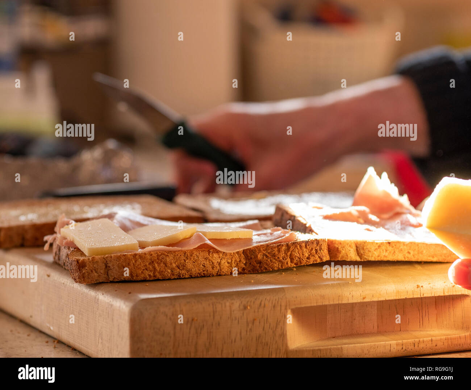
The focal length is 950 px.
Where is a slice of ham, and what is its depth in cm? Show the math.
Position in the image: (185, 243)
Opposite edges: (44, 237), (295, 239)
Span in the image = sqrt((295 - 44)^2 + (239 - 237)^2) = 251 px
Physical span: about 11.5 cm
Distance from the camera = focal length * physical span / span in the image = 950 * 11.5 / 251 = 43.5 cm
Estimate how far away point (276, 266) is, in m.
0.425
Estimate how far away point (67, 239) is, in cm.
43.2
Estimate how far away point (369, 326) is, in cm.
41.0
